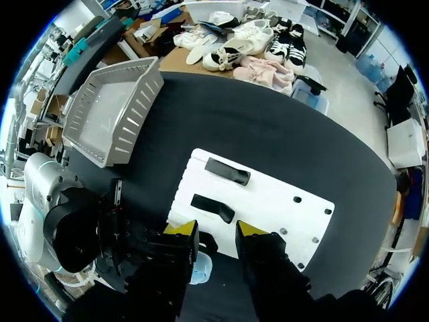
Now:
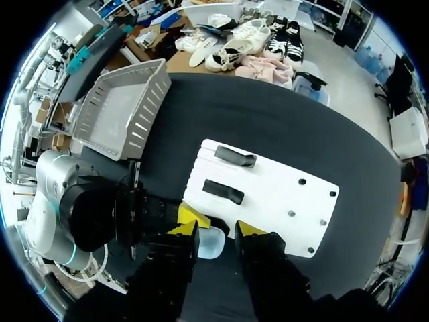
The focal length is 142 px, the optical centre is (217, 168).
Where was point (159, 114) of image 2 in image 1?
[149, 116]
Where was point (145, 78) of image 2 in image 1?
[136, 76]
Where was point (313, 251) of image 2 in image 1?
[303, 266]
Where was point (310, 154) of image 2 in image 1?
[307, 169]
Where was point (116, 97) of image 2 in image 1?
[108, 94]
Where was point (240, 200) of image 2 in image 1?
[230, 219]
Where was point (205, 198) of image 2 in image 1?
[193, 212]
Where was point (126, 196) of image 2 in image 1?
[108, 216]
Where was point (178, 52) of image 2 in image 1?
[176, 48]
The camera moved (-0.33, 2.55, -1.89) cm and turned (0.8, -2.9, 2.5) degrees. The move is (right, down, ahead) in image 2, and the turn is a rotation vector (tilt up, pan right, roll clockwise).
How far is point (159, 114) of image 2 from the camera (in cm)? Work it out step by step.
Same point in image 1: (149, 116)
Lens distortion: too large to triangulate
Depth by eye ≈ 30.3 cm
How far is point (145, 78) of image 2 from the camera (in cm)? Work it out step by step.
Same point in image 1: (136, 76)
Lens distortion: too large to triangulate
Depth by eye ≈ 30.4 cm
